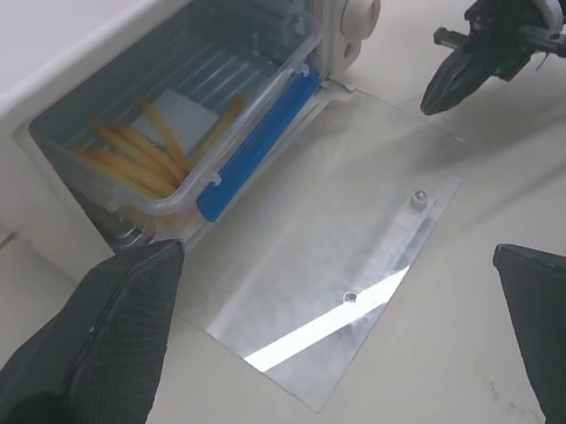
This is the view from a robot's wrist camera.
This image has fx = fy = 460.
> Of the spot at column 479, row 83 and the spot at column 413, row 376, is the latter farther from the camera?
no
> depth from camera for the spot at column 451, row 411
roughly 26.5 cm
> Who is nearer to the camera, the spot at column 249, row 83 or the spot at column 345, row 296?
the spot at column 345, row 296
